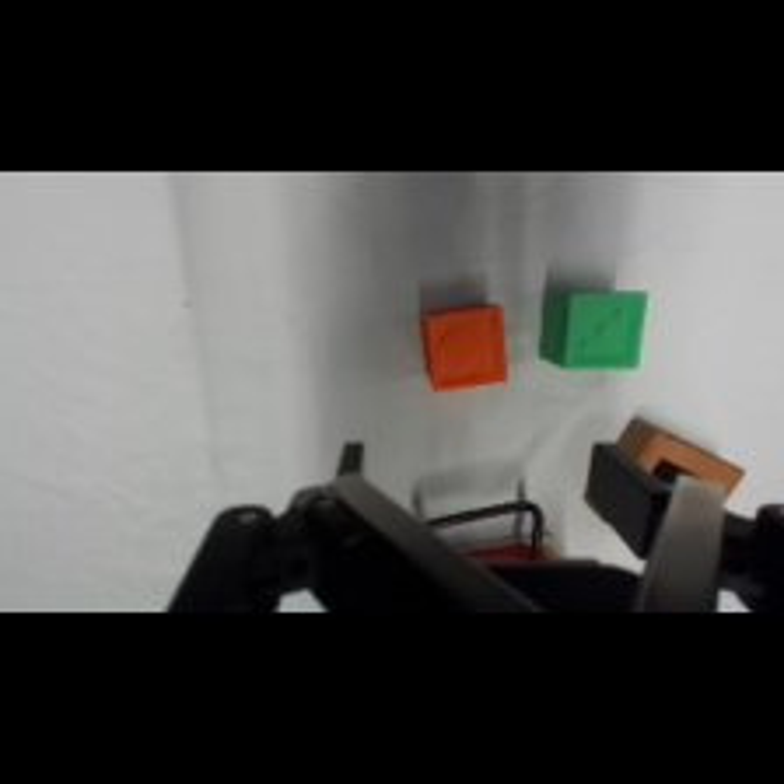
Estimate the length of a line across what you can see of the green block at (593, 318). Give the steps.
Real size ≈ 4.9 cm
Edges: (591, 364), (595, 294)
Size in pixels = √((595 - 591)² + (364 - 294)²) = 70 px
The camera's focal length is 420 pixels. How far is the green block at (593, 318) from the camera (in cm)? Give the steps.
Distance = focal length · real size / size in pixels = 420 · 4.9 / 70 = 29.4 cm
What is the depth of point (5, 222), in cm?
32.2
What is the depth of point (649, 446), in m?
0.350
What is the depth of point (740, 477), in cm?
35.2
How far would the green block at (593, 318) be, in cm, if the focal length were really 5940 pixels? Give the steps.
Distance = focal length · real size / size in pixels = 5940 · 4.9 / 70 = 415.8 cm
